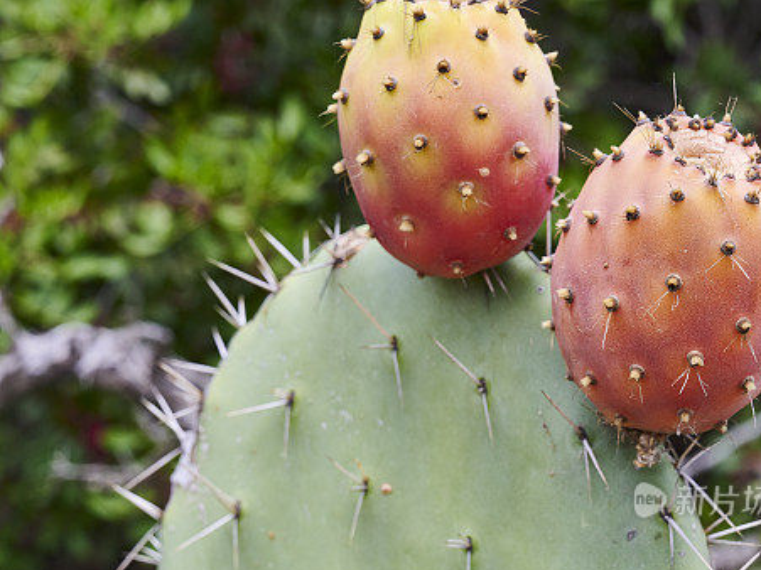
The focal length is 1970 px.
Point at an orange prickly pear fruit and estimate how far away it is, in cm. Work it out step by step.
Position in the image: (677, 275)
Endpoints: (650, 430), (707, 117)
Span in the image = sqrt((707 - 650)**2 + (430 - 117)**2) = 318 px
Real span ~ 7.2 cm
Depth = focal length * real span / span in the image = 1970 * 7.2 / 318 = 44.6 cm
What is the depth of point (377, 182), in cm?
47.4
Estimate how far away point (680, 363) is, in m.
0.447
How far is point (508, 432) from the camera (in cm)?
49.4
